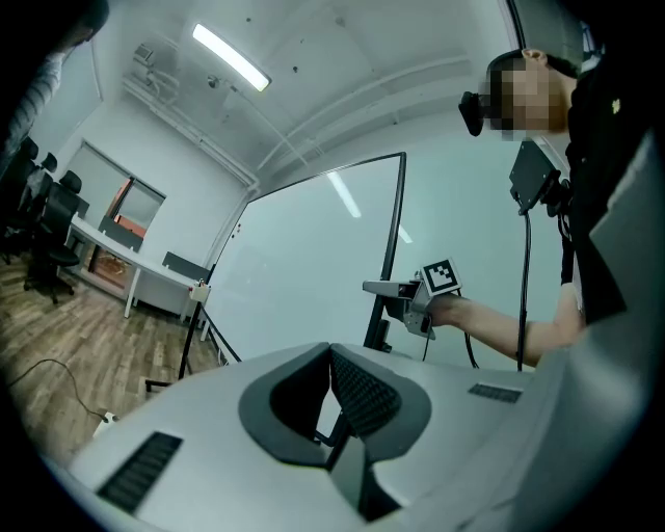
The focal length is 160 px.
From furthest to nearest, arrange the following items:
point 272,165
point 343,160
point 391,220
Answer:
1. point 272,165
2. point 343,160
3. point 391,220

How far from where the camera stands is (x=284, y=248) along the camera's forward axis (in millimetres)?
598

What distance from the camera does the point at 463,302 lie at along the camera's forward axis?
0.233 meters

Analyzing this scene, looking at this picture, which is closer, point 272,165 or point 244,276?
point 244,276

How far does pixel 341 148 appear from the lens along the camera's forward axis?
6.822ft

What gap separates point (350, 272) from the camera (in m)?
0.397

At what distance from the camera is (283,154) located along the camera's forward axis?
253.7 cm

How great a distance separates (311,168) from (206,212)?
194.5 cm

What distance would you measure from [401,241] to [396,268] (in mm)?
152

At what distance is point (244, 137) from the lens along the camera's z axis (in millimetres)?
2353

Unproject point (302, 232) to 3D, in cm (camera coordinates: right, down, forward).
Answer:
(-10.3, -11.9, 57.6)

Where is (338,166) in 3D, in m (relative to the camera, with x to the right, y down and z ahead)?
(0.099, -1.248, 1.827)

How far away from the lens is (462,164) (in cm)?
71.7

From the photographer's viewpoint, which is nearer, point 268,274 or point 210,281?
point 268,274

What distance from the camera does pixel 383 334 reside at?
299 mm

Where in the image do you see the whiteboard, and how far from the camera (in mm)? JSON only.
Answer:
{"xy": [301, 270], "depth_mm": 495}

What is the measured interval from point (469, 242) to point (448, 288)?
0.505m

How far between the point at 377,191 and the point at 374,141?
1.763 metres
